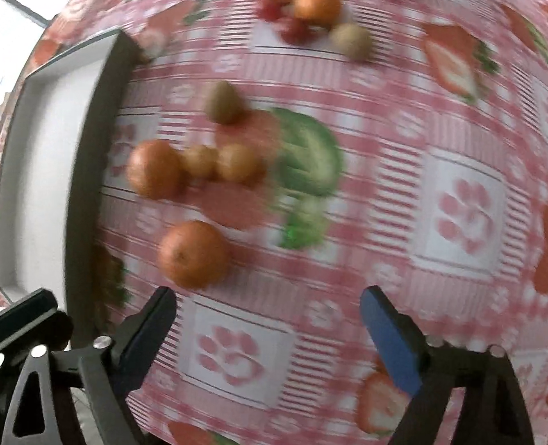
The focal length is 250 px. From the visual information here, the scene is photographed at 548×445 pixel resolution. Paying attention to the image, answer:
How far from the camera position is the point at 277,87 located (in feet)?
0.488

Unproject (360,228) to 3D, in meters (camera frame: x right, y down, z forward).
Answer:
(0.048, 0.004, 0.134)

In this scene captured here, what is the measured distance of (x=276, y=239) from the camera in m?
0.145

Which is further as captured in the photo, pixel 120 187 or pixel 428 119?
pixel 120 187

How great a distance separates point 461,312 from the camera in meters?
0.114

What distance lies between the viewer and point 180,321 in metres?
0.158

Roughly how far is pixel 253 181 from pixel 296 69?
3.23 inches

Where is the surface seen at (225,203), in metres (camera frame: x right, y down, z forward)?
(-0.030, -0.012, 0.153)

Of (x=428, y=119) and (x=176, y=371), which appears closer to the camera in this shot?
(x=428, y=119)

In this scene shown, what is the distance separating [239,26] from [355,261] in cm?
19.7

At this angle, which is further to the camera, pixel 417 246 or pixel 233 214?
pixel 233 214

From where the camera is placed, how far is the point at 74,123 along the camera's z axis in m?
0.200

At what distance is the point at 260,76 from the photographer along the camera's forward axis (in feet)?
0.499

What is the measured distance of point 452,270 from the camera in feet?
0.389

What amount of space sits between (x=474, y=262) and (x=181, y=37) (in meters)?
0.288

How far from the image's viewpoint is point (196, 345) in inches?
6.08

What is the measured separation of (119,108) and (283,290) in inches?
8.28

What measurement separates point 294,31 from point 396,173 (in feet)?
0.403

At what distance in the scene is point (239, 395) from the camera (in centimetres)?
14.5

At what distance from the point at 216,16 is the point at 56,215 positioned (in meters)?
0.260

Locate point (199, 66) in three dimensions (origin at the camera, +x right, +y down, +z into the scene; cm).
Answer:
(-5.8, -12.3, 16.5)
